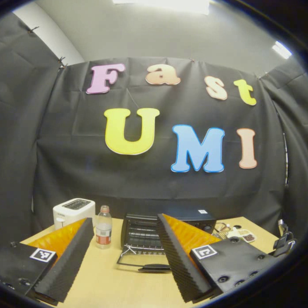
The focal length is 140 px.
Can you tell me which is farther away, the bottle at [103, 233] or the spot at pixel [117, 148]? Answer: spot at pixel [117, 148]
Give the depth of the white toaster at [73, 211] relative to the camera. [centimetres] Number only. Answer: 46.9
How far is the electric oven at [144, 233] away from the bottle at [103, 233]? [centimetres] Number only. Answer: 19.3
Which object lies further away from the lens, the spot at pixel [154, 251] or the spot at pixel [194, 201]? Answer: spot at pixel [194, 201]
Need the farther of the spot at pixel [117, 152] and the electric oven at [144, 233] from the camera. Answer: spot at pixel [117, 152]
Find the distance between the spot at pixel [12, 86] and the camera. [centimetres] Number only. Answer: 47.7
